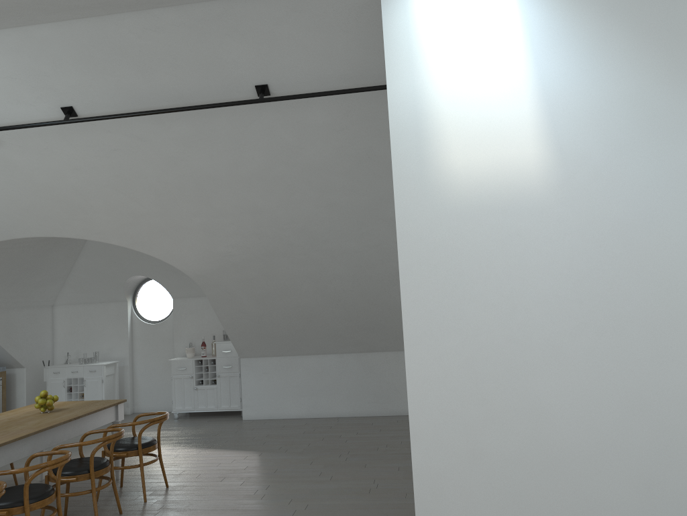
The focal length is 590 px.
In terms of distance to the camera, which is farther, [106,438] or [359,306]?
[359,306]

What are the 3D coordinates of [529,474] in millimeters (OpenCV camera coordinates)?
(1072, 1345, 3424)

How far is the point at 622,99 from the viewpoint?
3524mm

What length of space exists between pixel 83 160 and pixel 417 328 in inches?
166

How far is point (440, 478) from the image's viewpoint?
3.50 metres

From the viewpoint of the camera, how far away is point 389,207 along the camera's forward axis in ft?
21.1

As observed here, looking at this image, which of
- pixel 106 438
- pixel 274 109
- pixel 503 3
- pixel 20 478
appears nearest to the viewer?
pixel 503 3

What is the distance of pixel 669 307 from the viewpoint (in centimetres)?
339

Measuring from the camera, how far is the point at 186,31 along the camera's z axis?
4.95 m

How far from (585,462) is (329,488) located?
274 cm

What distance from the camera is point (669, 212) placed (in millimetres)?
3432

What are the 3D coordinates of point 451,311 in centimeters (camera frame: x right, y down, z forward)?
(65, 43, 357)

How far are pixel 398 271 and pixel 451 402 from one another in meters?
3.76

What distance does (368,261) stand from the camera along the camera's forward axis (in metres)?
7.12

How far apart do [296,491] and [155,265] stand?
5112 millimetres

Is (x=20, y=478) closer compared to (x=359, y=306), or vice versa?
(x=20, y=478)

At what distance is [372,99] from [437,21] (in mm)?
1685

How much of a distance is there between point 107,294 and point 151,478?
4622 mm

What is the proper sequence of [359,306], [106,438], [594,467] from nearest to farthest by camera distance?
[594,467]
[106,438]
[359,306]

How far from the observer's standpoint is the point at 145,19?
16.1ft

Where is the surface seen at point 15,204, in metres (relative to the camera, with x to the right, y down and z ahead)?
(-3.66, -0.40, 6.62)

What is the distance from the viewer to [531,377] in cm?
347

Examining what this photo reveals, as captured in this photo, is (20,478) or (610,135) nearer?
(610,135)
